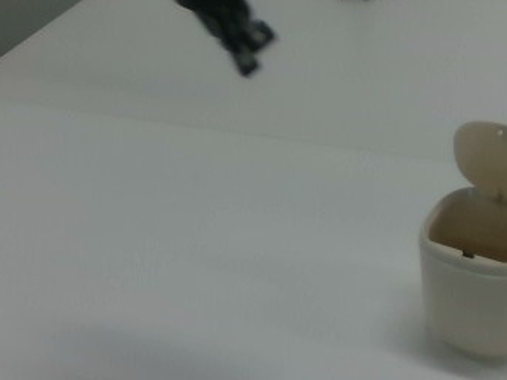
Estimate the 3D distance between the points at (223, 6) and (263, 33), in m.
0.045
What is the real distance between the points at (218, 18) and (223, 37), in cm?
2.6
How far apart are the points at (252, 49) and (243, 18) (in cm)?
2.8
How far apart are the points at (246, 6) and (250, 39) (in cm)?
3.1
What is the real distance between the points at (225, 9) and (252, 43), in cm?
3.7
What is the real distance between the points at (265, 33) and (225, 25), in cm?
4.2
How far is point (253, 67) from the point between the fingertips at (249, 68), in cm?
1.6
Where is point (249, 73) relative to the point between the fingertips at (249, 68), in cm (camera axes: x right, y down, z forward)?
0.0, 0.6, -1.7
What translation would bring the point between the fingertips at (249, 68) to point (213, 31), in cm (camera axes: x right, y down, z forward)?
-3.4, -2.8, -5.5
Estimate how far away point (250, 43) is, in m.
0.781
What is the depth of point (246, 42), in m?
0.792
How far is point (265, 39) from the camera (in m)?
0.781
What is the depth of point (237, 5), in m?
0.769
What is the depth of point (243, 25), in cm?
78.1
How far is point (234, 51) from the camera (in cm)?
83.7
